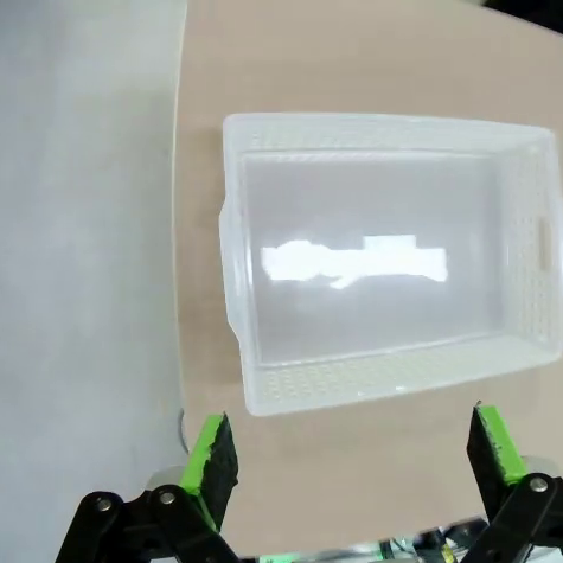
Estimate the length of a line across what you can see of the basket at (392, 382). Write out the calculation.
Real size ≈ 21.2 cm
Edges: (394, 115), (394, 395)
Size in the image = 395 - 115 = 280 px
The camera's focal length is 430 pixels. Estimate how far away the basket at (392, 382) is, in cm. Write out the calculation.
Distance = focal length · real size / size in the image = 430 · 21.2 / 280 = 32.6 cm
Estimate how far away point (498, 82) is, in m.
0.40
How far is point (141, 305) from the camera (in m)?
1.04
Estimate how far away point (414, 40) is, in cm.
37.2
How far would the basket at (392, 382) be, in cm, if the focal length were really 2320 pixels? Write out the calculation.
Distance = focal length · real size / size in the image = 2320 · 21.2 / 280 = 175.7 cm
